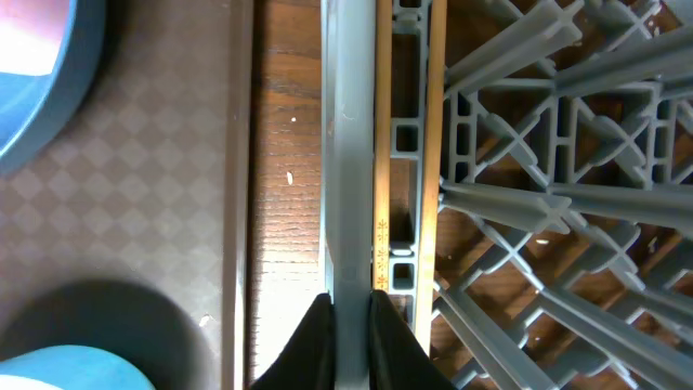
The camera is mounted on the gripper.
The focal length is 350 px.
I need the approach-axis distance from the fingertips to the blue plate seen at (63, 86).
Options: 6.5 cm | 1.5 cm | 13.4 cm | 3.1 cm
6.5 cm
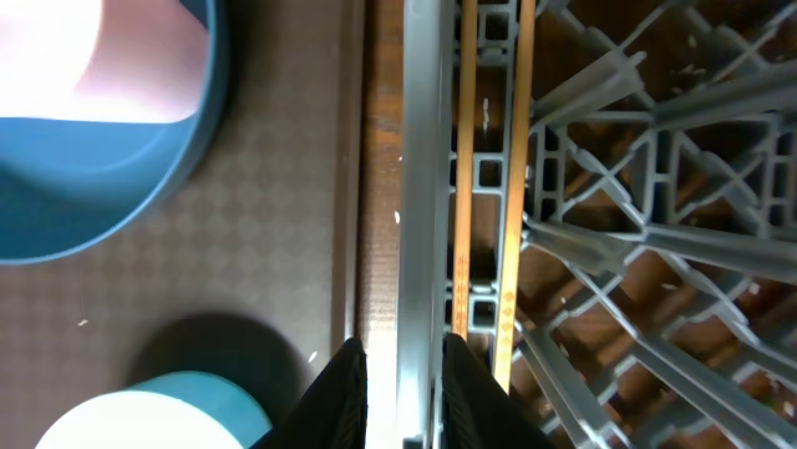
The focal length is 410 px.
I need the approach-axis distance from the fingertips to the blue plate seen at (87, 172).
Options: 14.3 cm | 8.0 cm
14.3 cm
